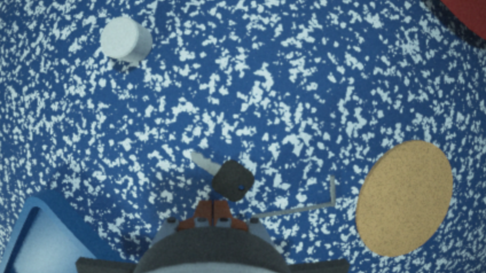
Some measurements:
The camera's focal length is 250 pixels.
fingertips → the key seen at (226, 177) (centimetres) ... 3
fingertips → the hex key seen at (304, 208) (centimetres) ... 6
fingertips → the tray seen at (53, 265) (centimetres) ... 17
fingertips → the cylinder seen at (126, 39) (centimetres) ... 12
